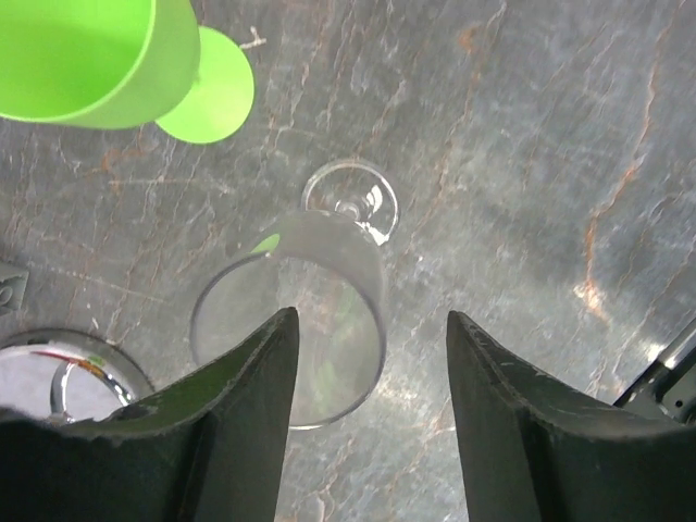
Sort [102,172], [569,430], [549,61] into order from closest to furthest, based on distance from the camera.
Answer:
[569,430], [549,61], [102,172]

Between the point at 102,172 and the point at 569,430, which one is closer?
the point at 569,430

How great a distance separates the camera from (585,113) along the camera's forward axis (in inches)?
12.31

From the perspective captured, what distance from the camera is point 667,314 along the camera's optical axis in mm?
336

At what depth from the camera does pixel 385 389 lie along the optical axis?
35.4 centimetres

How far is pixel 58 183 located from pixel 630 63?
0.400 meters

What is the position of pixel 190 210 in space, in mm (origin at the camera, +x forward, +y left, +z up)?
(335, 108, 35)

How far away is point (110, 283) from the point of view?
346mm

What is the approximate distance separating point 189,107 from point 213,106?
0.052 ft

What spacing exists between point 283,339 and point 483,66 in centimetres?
26.3

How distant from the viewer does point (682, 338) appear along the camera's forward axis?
1.109 ft

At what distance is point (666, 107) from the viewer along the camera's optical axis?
1.016 feet

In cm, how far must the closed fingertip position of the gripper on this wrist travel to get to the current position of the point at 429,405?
23.2

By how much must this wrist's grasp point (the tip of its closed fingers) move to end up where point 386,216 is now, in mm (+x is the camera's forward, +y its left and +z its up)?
(182, -19, 50)

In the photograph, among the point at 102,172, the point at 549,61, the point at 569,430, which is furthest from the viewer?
the point at 102,172

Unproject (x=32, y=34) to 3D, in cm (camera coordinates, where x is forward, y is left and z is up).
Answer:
(19.8, 12.7, 9.1)

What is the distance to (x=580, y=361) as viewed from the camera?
34.5cm

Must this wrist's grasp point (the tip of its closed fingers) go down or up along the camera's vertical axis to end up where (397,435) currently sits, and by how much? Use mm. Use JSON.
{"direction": "down", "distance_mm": 116}

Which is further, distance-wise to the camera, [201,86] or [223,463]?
[201,86]

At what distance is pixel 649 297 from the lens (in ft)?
1.096

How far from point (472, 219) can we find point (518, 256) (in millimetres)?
44

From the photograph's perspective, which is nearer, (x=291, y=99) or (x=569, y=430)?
(x=569, y=430)

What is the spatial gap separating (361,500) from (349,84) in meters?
0.315

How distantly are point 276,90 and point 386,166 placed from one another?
0.089 metres

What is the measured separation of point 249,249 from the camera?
1.108 ft

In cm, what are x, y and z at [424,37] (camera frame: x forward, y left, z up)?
(30.8, -5.1, 14.8)

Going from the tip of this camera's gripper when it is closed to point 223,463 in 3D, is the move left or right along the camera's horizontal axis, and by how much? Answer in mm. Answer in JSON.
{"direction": "left", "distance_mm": 29}
